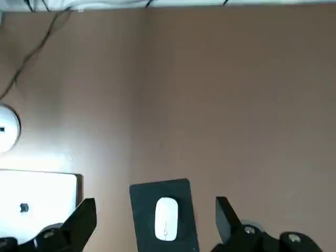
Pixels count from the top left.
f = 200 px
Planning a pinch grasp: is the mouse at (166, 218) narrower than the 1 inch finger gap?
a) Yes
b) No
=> b
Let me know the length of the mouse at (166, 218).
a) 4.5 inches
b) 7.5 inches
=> a
